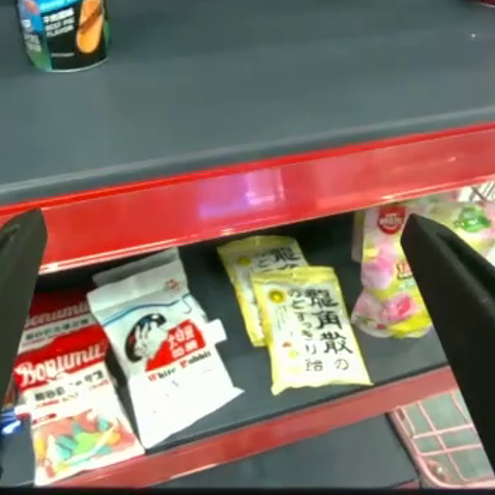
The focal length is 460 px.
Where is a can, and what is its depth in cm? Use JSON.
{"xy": [62, 14], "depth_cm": 31.6}
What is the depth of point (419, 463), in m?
0.909
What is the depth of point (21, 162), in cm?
26.1
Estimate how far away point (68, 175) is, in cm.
25.1
